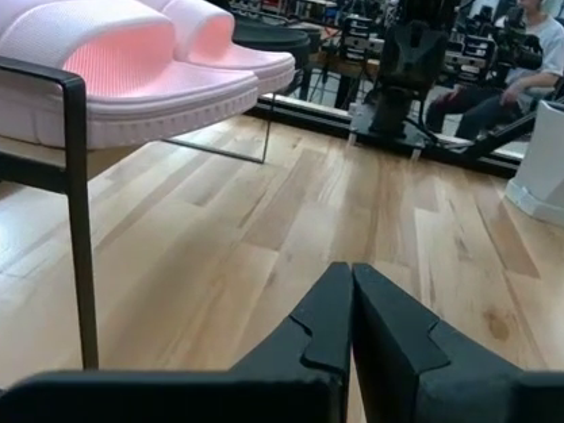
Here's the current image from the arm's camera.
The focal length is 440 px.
closer to camera: the point at x=441, y=264 or the point at x=167, y=404? Answer in a sentence.

The point at x=167, y=404 is in front.

Please tell me the depth of the point at x=314, y=161 as seen from the camera. Tell me briefly.

63.4 cm, roughly.

Does the point at x=498, y=306 lie beyond 20 cm of the camera? (Y/N)

Y

Please identify which of the point at x=453, y=308 and the point at x=398, y=389 is nearest the camera. Answer in a sentence.

The nearer one is the point at x=398, y=389.

the depth at the point at x=237, y=276? Tell me briefly.

About 37.0 cm from the camera.

Can you estimate how far the point at x=453, y=308 is from the point at x=167, y=404? Tell me briefly.

Roughly 38.1 cm in a straight line.

